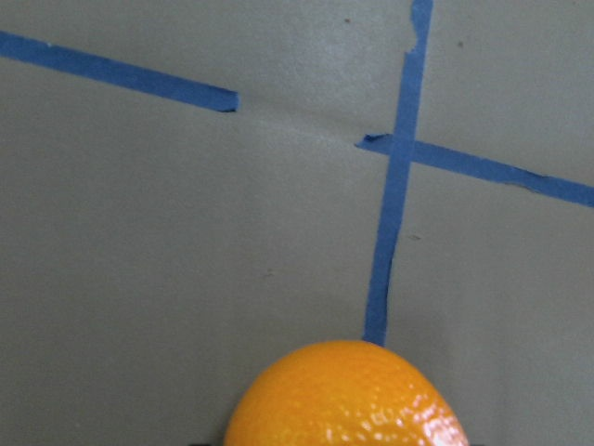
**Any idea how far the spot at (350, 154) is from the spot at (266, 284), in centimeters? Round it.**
About 7 cm.

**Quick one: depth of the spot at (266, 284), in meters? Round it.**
About 0.17 m.

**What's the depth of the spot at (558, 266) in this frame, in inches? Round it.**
About 8 in.

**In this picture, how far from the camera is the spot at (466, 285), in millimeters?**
About 187 mm.

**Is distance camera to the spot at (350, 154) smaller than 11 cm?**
No.

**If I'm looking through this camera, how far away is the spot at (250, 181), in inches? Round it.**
About 7 in.

